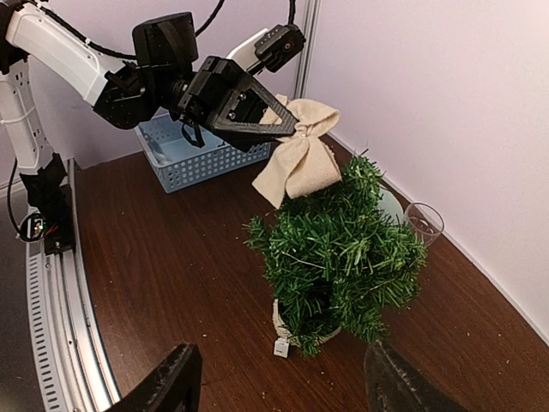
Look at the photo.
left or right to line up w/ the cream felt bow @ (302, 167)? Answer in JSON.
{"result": "right"}

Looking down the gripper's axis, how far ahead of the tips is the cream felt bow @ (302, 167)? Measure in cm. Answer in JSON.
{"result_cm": 16}

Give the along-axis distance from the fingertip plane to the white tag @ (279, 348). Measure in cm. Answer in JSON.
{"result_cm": 19}

